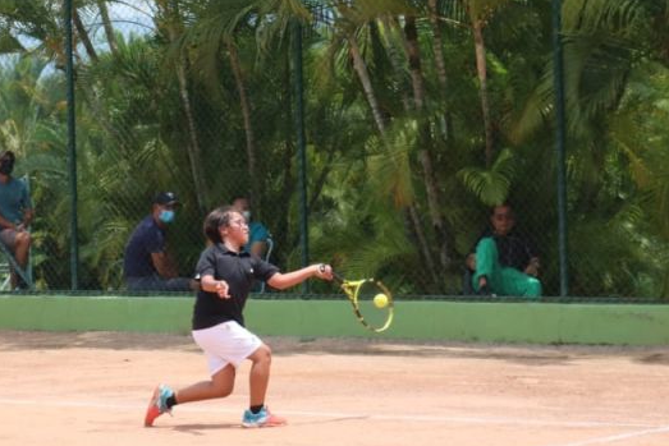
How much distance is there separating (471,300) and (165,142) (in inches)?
153

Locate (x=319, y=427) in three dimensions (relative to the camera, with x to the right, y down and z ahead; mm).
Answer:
(-86, 1146, 11031)

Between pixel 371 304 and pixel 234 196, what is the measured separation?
200cm

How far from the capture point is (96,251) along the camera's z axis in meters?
19.8

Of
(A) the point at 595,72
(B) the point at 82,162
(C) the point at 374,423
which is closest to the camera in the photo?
(C) the point at 374,423

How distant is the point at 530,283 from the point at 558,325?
473 millimetres

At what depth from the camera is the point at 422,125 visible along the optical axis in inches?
664

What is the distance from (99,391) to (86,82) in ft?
21.1

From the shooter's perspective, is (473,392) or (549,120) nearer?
(473,392)

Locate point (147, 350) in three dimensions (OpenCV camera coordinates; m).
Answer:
(-1.54, 1.06, 16.20)

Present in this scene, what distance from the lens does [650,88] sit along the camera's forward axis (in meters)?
16.5

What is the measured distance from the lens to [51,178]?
80.8 feet

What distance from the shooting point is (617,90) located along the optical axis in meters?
16.0

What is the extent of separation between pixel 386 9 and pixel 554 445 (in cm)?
706

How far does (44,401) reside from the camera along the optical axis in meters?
12.8

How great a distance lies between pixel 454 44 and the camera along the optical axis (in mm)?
17317

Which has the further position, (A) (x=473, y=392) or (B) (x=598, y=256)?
(B) (x=598, y=256)

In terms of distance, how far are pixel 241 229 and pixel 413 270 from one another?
6400 mm

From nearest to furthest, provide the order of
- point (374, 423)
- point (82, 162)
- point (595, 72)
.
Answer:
point (374, 423)
point (595, 72)
point (82, 162)

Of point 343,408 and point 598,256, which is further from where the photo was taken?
point 598,256

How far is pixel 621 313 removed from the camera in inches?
619

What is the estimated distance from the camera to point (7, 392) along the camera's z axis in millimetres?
13446

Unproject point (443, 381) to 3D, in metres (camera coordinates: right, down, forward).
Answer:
(0.75, 1.09, 13.63)
